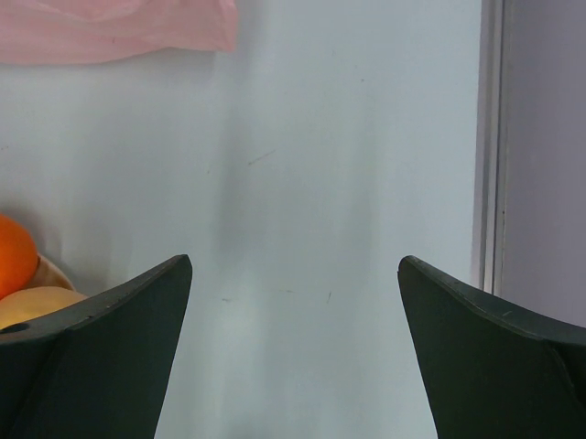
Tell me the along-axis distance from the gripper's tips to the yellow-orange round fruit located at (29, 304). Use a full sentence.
The axial distance from the jaws to the yellow-orange round fruit located at (29, 304) is 2.9cm.
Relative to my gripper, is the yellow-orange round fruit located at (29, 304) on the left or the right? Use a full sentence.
The side of the gripper that the yellow-orange round fruit located at (29, 304) is on is the left.
